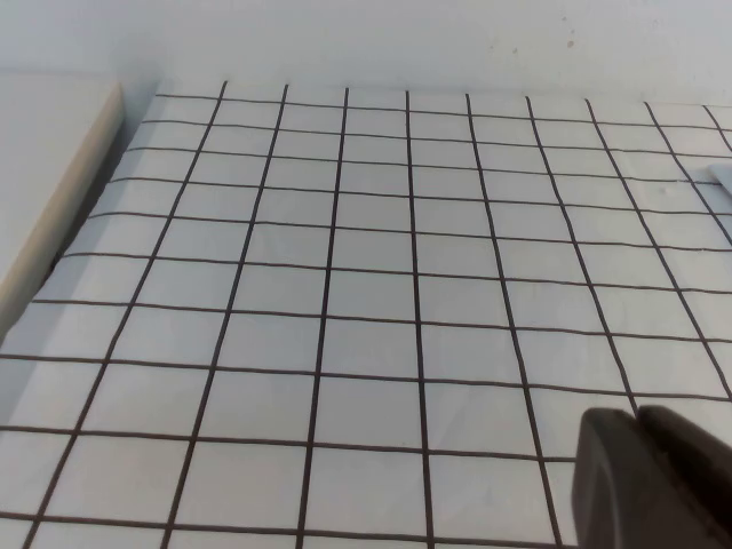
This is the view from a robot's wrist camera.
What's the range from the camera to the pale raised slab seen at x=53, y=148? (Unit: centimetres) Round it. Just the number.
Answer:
47
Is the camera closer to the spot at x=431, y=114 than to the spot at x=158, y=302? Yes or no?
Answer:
No
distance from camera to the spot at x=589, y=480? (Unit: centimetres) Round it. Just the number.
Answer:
11
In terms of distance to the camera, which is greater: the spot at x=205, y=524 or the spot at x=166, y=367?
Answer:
spot at x=166, y=367
